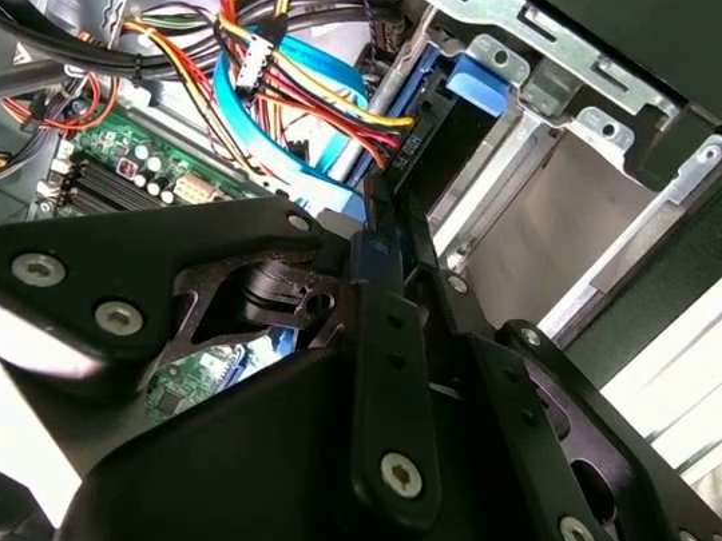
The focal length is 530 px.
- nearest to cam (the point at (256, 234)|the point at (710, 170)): The point at (256, 234).
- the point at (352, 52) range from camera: 27.2 cm.
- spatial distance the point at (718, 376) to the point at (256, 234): 38.0 cm.
